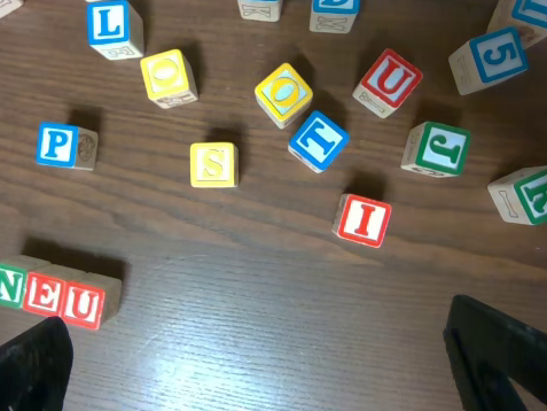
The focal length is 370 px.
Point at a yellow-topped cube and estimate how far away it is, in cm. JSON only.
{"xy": [166, 68], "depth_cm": 25.6}
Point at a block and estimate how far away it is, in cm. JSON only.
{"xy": [391, 79], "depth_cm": 24.2}
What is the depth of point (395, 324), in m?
0.27
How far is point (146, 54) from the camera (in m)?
0.29
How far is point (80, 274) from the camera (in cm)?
28.6
